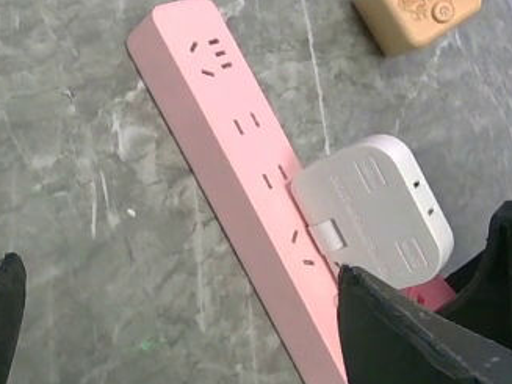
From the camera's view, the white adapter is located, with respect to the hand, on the right.
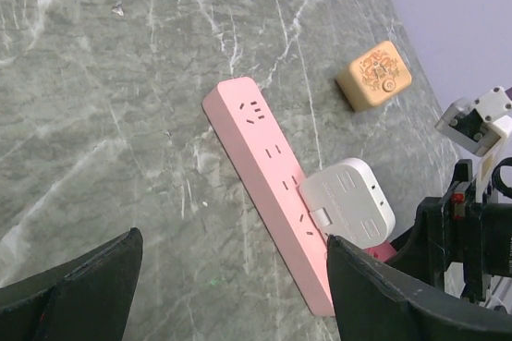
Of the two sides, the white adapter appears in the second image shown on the right.
